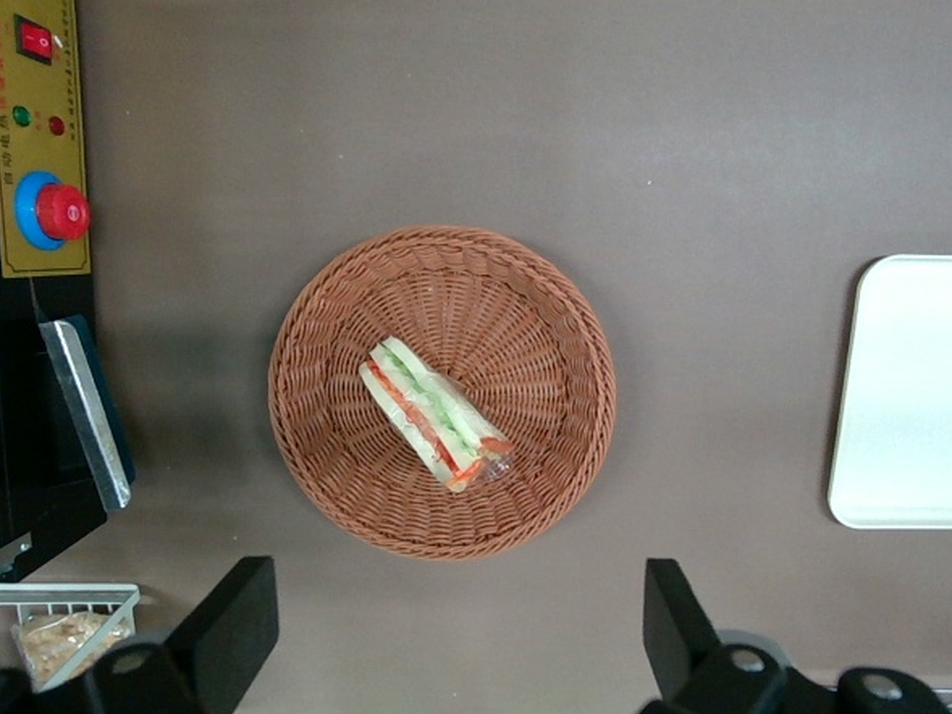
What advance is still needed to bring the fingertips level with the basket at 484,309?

400 mm

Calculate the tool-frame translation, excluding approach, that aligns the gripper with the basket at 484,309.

10 mm left, 37 mm up

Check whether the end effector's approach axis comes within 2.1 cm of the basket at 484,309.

no

